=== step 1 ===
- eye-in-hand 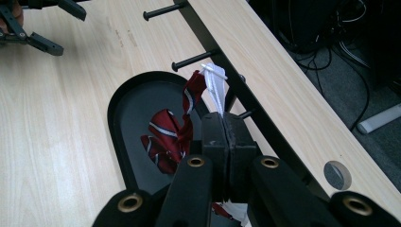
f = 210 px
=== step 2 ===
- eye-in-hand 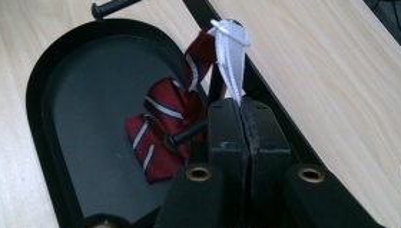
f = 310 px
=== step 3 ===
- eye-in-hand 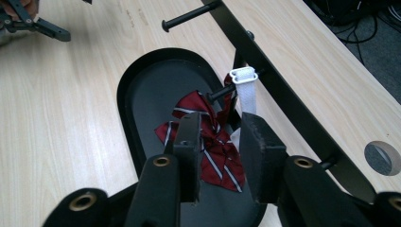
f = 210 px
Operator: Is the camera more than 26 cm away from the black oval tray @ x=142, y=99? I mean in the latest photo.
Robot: yes
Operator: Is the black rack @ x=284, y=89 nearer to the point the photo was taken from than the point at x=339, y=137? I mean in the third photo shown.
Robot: yes
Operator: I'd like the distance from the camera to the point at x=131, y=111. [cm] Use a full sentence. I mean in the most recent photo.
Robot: The camera is separated from the point at x=131, y=111 by 32.4 cm.
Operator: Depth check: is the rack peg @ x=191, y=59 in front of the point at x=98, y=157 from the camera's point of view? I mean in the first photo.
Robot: yes
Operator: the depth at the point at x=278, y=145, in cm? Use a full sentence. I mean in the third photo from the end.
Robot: From the lens, the point at x=278, y=145 is about 16.1 cm away.
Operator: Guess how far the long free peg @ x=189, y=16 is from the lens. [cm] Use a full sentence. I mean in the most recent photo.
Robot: From the look of it, the long free peg @ x=189, y=16 is 14.9 cm from the camera.
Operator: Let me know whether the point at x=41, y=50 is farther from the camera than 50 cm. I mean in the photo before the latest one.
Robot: no
